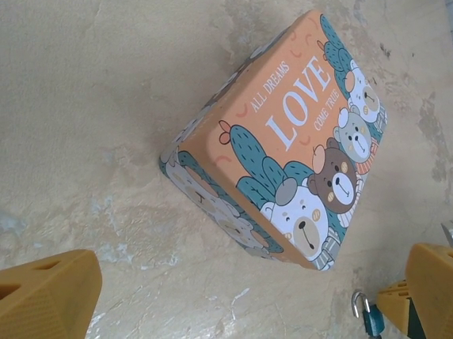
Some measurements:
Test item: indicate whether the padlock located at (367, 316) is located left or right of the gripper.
right

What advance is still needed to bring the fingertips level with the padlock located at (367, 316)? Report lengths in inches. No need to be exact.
6 in

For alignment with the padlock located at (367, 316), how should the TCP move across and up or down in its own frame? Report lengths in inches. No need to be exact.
right 5 in, then down 10 in

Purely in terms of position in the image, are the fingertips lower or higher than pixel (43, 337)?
higher

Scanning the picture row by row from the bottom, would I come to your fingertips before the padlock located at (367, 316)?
no

